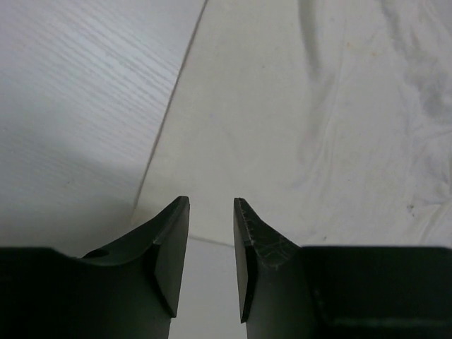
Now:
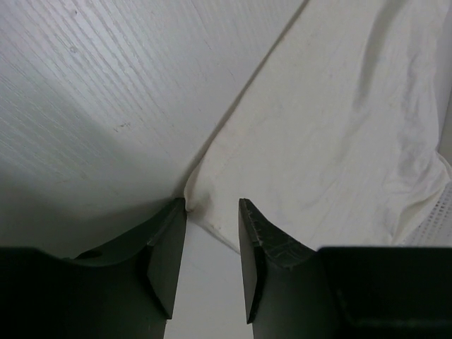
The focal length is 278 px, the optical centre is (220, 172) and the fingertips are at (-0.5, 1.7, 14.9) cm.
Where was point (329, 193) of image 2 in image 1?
[319, 166]
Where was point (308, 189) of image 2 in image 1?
[286, 171]
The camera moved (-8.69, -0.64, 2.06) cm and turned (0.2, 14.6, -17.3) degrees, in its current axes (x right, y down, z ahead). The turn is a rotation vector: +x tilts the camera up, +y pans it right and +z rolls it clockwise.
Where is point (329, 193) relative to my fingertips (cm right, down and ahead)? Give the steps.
Match in image 1: (319, 166)
Lens distortion: small
With the camera's turn undone = (319, 166) rotated by (-0.2, -14.6, 17.3) degrees = (243, 185)
Parallax in x = 243 - 329 = -86 px
Pixels from centre = 243 - 220 = 23 px
Depth = (focal length · move right - pixels from centre · move ahead) / parallax = (278 · (-8.69) - 23 · 2.06) / (-86) = (-2415.82 - 47.38) / (-86) = -2463.2 / (-86) = 28.6 cm
Right of the camera = (x - centre x) · depth / focal length = (329 - 220) · 28.6 / 278 = 11.2 cm
Down from the camera = (y - centre y) · depth / focal length = (193 - 172) · 28.6 / 278 = 2.2 cm
Offset = (right, down, depth) - fingertips = (11.2, 2.2, 28.6) - (-0.5, 1.7, 14.9) = (11.7, 0.5, 13.7) cm
Between the fingers? no
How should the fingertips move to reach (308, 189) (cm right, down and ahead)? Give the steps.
Match in image 1: (286, 171)
Lens distortion: small
With the camera's turn undone = (286, 171) rotated by (-0.2, -14.6, 17.3) degrees = (212, 181)
Parallax in x = 212 - 308 = -96 px
Pixels from centre = 212 - 220 = -8 px
Depth = (focal length · move right - pixels from centre · move ahead) / parallax = (278 · (-8.69) - (-8) · 2.06) / (-96) = (-2415.82 - (-16.48)) / (-96) = -2399.34 / (-96) = 25.0 cm
Right of the camera = (x - centre x) · depth / focal length = (308 - 220) · 25.0 / 278 = 7.9 cm
Down from the camera = (y - centre y) · depth / focal length = (189 - 172) · 25.0 / 278 = 1.5 cm
Offset = (right, down, depth) - fingertips = (7.9, 1.5, 25.0) - (-0.5, 1.7, 14.9) = (8.4, -0.2, 10.1) cm
Between the fingers? no
